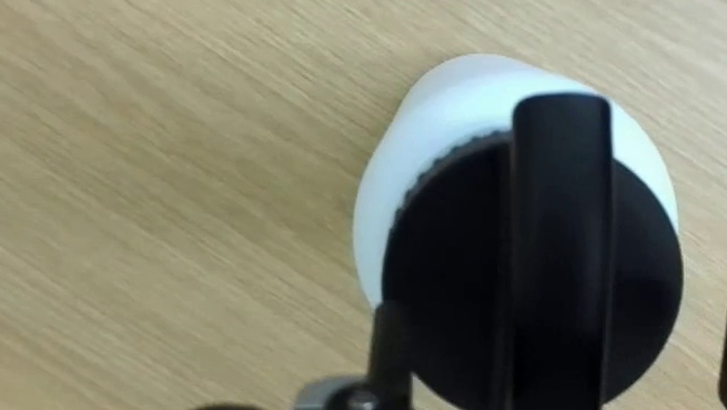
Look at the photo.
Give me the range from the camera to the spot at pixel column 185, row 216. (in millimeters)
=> Approximately 438 mm.
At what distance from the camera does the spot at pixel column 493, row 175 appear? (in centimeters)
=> Approximately 19.5 cm.
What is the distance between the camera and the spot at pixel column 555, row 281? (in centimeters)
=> Approximately 15.5 cm.
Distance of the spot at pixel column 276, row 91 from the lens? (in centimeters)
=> Approximately 41.9 cm.
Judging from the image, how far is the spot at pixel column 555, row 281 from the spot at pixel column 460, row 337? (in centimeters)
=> Approximately 5.1 cm.
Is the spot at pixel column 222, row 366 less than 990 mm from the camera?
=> Yes.
